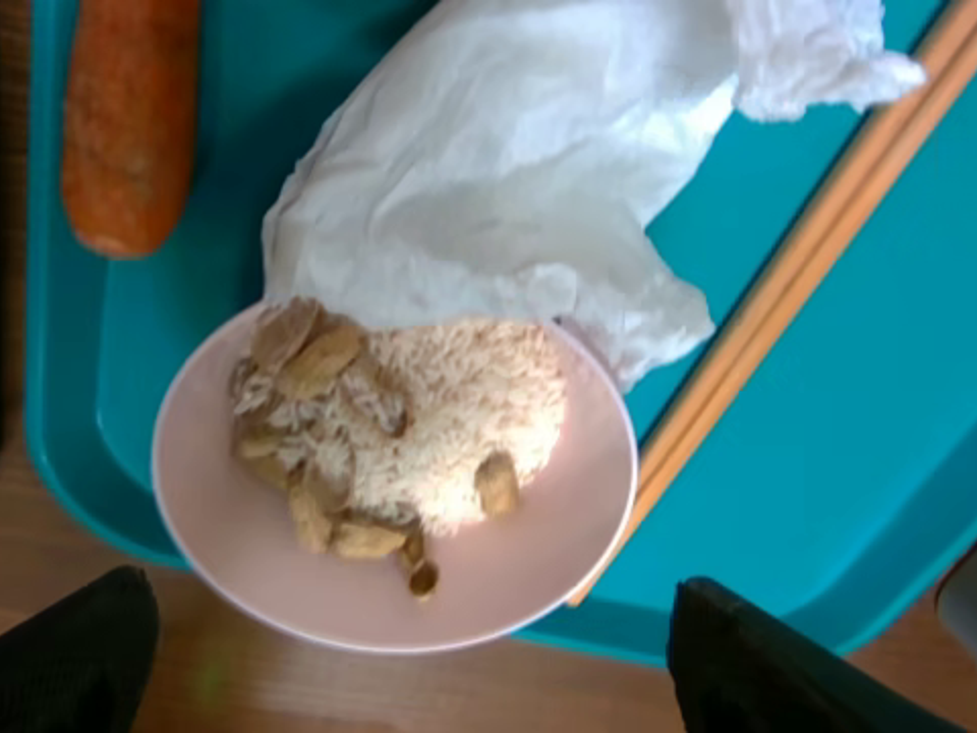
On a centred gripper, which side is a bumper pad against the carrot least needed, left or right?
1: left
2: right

2

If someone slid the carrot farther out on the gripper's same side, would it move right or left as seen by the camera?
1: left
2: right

1

